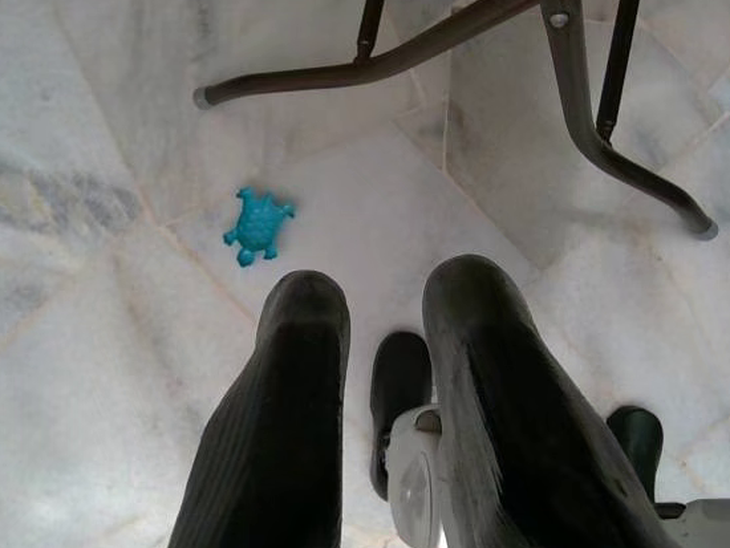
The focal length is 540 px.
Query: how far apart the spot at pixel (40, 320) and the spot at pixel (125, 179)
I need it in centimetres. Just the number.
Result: 19.3
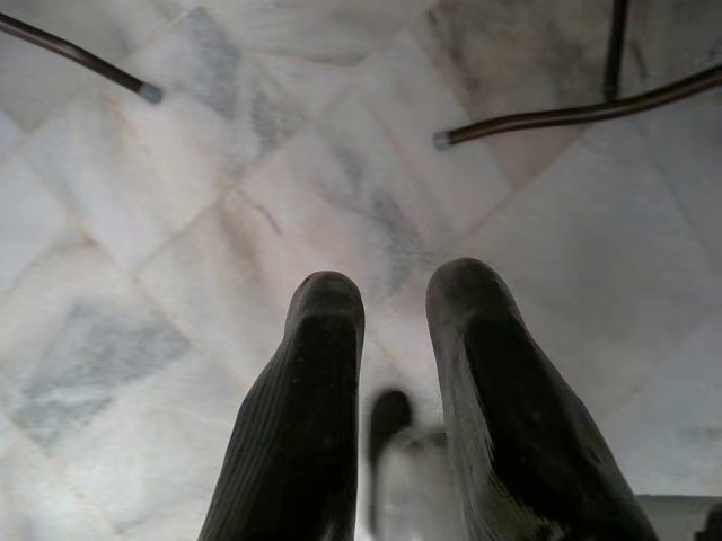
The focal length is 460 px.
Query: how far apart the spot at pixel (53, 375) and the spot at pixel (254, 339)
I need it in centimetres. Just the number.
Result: 28.8
